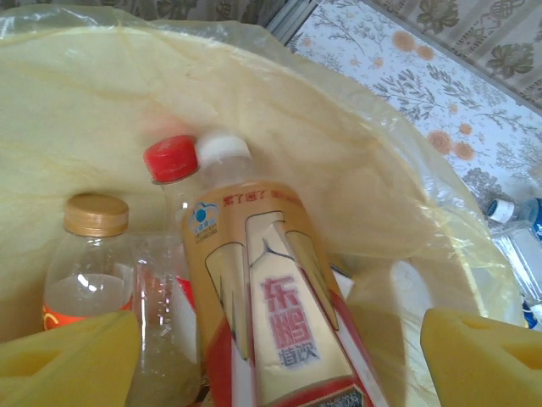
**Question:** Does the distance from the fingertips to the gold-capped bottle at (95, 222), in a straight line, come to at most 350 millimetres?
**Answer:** Yes

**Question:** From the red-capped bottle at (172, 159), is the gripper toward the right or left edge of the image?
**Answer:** Right

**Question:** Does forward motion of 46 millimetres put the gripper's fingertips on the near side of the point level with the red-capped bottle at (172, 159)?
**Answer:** Yes

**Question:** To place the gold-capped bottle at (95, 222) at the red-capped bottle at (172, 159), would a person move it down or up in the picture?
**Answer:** Up

